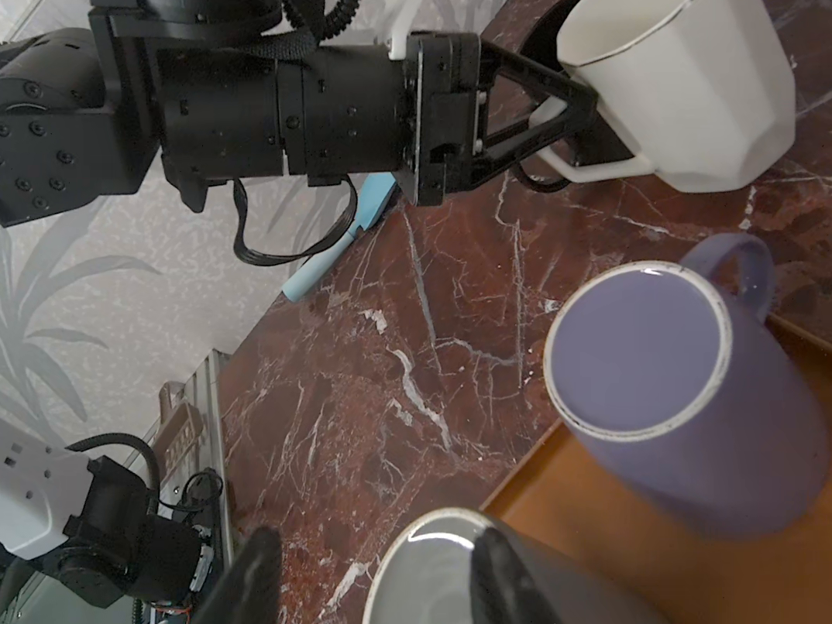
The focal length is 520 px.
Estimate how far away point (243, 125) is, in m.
0.23
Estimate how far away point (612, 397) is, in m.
0.20
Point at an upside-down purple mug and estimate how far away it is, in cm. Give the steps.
Position in the image: (682, 393)
Edges: (579, 439), (794, 366)
Apparent size = sqrt((794 - 579)^2 + (439 - 366)^2) = 227 px
Real size: about 8.4 cm
Depth = focal length * real size / apparent size = 520 * 8.4 / 227 = 19.2 cm
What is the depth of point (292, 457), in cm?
49.4
